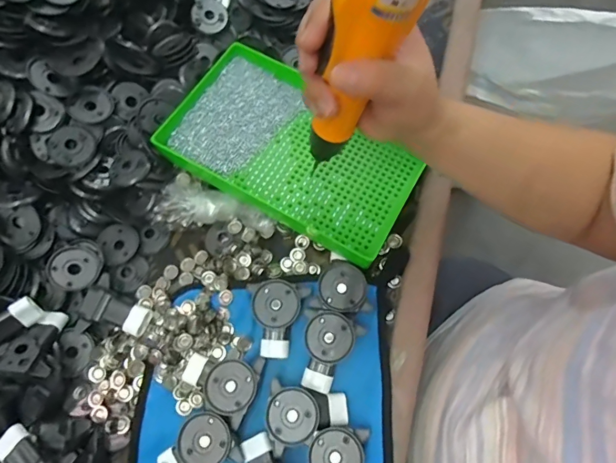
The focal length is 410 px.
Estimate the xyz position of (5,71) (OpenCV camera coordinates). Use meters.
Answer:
(-0.285, -0.150, 0.384)

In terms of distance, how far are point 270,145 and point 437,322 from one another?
351 mm

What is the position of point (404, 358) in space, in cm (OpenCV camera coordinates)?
(8.5, 11.1, 35.8)

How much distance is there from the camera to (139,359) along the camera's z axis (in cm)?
36.6

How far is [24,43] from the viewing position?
0.382 m

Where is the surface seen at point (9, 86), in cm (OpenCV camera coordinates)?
(-28.1, -13.6, 38.4)

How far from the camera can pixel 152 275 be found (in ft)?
1.339

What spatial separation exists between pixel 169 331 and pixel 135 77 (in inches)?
9.98

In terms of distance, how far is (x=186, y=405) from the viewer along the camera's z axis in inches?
14.16

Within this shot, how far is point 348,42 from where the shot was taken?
0.714 ft

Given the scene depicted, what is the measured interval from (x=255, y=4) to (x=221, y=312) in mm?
349

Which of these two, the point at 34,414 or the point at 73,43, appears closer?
the point at 34,414

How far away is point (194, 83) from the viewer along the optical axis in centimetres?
42.9

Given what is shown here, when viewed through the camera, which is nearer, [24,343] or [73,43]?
[24,343]

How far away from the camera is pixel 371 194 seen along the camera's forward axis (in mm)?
403

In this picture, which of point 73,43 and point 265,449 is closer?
point 265,449

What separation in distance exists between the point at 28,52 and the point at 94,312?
253mm

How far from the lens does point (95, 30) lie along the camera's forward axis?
1.339 feet

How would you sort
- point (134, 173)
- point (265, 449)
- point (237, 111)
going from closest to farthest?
1. point (265, 449)
2. point (134, 173)
3. point (237, 111)

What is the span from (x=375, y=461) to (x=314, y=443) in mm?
51

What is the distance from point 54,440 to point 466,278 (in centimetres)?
52.1

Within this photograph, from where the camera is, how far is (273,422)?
1.079ft

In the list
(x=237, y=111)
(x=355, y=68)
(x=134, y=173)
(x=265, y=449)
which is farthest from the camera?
(x=237, y=111)
